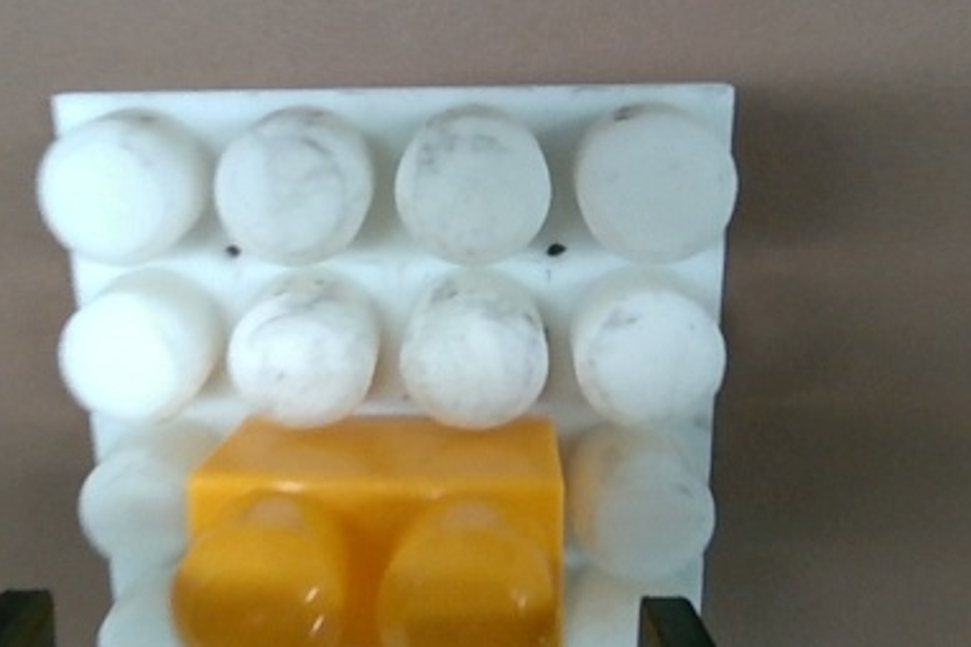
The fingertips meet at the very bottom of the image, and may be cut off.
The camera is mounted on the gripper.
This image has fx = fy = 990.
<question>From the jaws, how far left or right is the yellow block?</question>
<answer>Right 0.8 centimetres</answer>
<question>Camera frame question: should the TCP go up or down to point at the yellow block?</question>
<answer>Up</answer>
